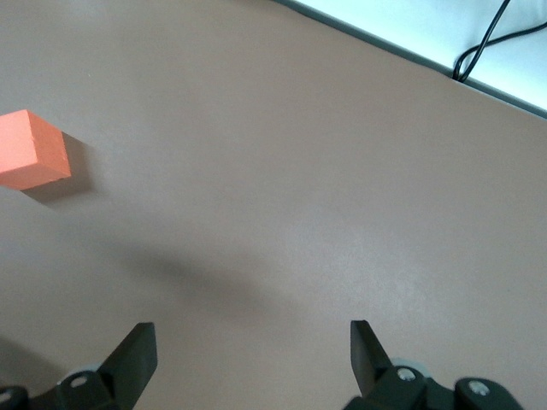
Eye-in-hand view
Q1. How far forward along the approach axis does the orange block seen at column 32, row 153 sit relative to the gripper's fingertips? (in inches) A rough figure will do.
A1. 7 inches

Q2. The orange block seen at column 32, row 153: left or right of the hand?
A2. left

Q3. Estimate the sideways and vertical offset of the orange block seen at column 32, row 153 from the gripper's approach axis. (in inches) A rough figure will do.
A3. left by 9 inches; up by 4 inches

